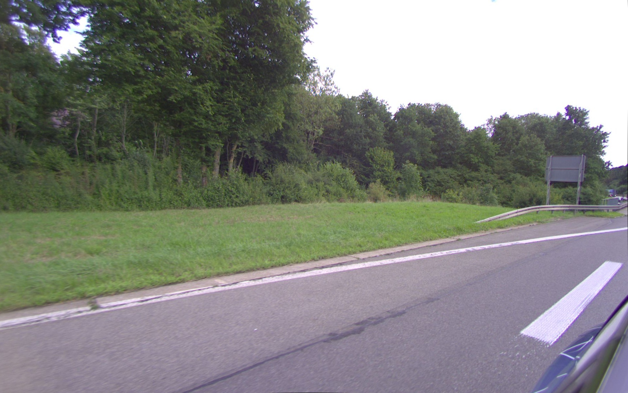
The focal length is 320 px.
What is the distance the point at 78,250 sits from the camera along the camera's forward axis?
21.0ft

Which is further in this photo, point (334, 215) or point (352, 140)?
point (352, 140)

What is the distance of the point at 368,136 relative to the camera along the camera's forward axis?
191 ft

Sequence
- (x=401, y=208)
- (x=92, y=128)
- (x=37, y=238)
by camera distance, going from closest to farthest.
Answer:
(x=37, y=238), (x=401, y=208), (x=92, y=128)

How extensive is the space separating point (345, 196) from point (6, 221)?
1615 cm

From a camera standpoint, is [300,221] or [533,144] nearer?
[300,221]

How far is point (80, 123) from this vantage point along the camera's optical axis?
1223 inches

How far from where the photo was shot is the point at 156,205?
14.4m

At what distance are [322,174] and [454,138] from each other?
146 ft

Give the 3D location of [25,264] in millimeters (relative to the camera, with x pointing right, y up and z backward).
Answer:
(-4662, -1134, -5326)

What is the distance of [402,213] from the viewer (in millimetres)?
16273

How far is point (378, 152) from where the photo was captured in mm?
50168

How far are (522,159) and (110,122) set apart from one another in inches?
2281

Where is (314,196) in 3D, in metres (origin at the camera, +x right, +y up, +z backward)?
(0.28, -0.18, -19.52)

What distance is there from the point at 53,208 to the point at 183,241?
28.3ft

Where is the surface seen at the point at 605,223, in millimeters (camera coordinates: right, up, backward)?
(15470, -1523, -16998)

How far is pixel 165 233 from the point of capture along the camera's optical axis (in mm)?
8268

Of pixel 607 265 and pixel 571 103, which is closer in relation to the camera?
pixel 607 265

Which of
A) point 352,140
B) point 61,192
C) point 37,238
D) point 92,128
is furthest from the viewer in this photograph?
point 352,140

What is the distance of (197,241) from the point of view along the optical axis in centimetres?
776

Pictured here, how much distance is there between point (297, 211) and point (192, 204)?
489 cm

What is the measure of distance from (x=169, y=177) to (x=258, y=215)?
7153mm

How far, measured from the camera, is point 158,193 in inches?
580
